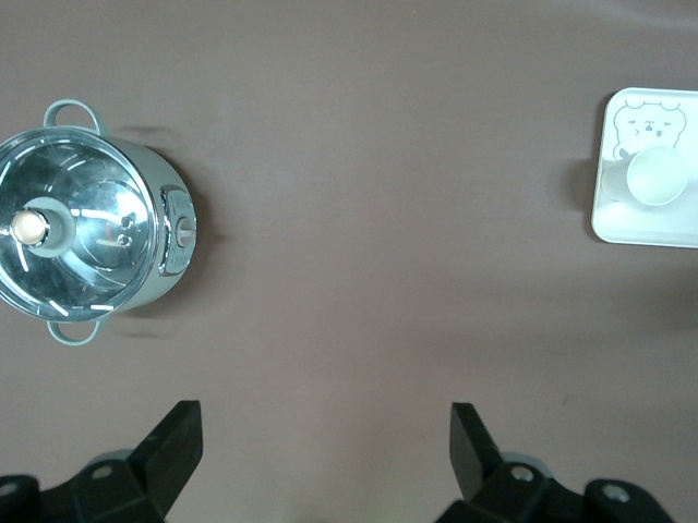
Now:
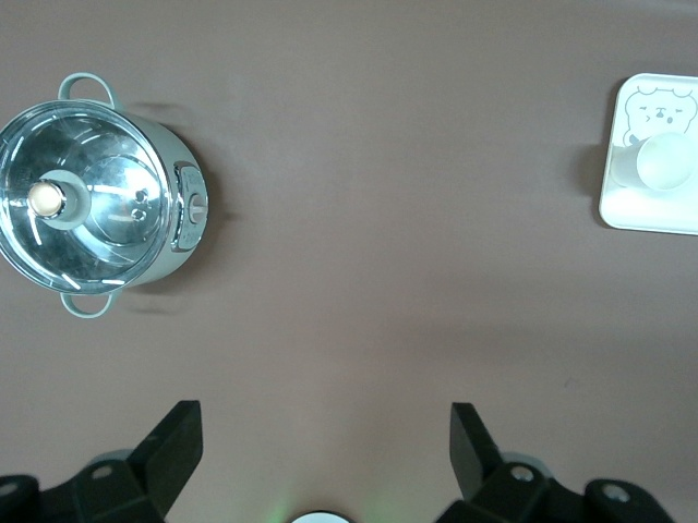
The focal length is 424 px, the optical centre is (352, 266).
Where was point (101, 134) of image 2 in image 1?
[87, 160]
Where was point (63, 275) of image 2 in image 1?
[50, 301]
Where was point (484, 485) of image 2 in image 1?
on the gripper
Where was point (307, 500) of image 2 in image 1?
out of view
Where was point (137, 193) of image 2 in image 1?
[123, 219]
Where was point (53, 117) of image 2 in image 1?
[37, 144]
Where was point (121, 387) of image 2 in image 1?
[112, 413]
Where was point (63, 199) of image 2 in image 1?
[47, 227]
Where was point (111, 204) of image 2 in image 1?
[98, 229]
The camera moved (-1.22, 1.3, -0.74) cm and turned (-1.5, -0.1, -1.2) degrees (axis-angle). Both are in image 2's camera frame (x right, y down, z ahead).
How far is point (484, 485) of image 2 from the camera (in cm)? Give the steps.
In image 1: it moves with the camera, so can't triangulate
Estimated depth ≈ 10.5 cm
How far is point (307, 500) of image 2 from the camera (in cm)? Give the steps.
In image 1: out of view, so can't triangulate
Estimated depth ≈ 71.5 cm
